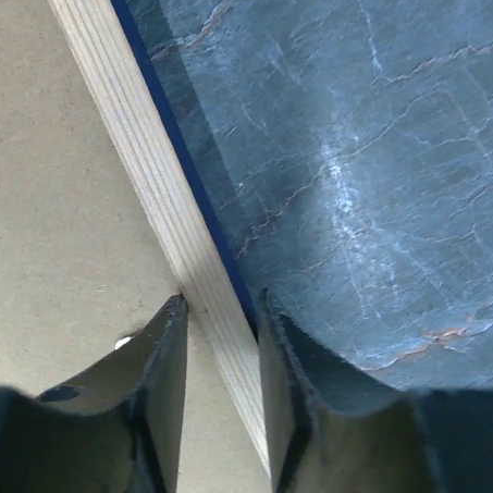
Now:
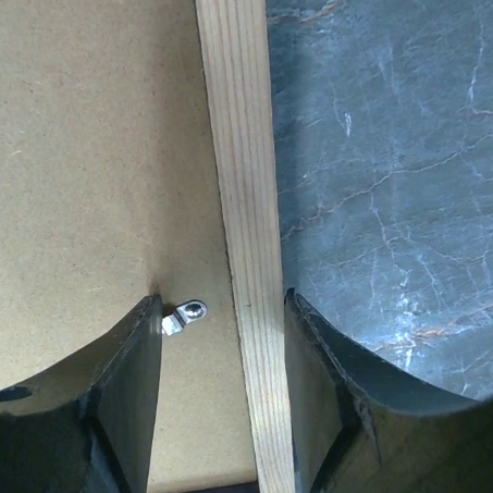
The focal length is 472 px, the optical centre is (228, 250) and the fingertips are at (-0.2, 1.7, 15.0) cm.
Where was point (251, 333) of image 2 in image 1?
[219, 343]
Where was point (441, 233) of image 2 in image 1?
[410, 214]
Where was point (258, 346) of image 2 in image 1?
[231, 357]
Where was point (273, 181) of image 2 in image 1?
[184, 181]
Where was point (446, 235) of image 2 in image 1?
[417, 215]
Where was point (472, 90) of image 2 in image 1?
[377, 60]
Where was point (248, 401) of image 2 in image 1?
[244, 423]
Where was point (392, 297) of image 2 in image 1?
[384, 297]
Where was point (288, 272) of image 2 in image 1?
[259, 285]
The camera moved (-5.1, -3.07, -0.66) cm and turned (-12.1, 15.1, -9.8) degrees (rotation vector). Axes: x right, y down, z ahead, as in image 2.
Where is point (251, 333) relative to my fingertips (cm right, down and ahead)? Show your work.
Match in image 1: (219, 343)
Lens distortion: small
With the camera's turn undone = (219, 343) rotated by (12.1, -15.1, 9.8) degrees = (85, 230)
Shift in x = 85 − 251 = -166 px
Pixels from centre = 85 − 228 = -143 px
Depth = (focal length × move right − pixels from centre × move ahead) ÷ shift = (472 × (-5.1) − (-143) × (-0.66)) ÷ (-166) = (-2407.2 − 94.38) ÷ (-166) = -2501.58 ÷ (-166) = 15.1 cm
Right of the camera = (x − centre x) × depth ÷ focal length = (251 − 228) × 15.1 ÷ 472 = 0.7 cm
Down from the camera = (y − centre y) × depth ÷ focal length = (333 − 250) × 15.1 ÷ 472 = 2.7 cm
From the fingertips = (right, down, depth) − fingertips = (0.7, 2.7, 15.1) − (-0.2, 1.7, 15.0) = (0.9, 1.0, 0.1) cm
Would the fingertips close on that exact spot? yes
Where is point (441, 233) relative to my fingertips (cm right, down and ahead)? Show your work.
Match in image 1: (410, 214)
Lens distortion: small
With the camera's turn undone = (410, 214) rotated by (12.1, -15.1, 9.8) degrees = (293, 137)
Shift in x = 293 − 441 = -148 px
Pixels from centre = 293 − 228 = 65 px
Depth = (focal length × move right − pixels from centre × move ahead) ÷ shift = (472 × (-5.1) − 65 × (-0.66)) ÷ (-148) = (-2407.2 − (-42.9)) ÷ (-148) = -2364.3 ÷ (-148) = 16.0 cm
Right of the camera = (x − centre x) × depth ÷ focal length = (441 − 228) × 16.0 ÷ 472 = 7.2 cm
Down from the camera = (y − centre y) × depth ÷ focal length = (233 − 250) × 16.0 ÷ 472 = -0.6 cm
From the fingertips = (right, down, depth) − fingertips = (7.2, -0.6, 16.0) − (-0.2, 1.7, 15.0) = (7.4, -2.3, 1.0) cm
Would the fingertips close on that exact spot? no
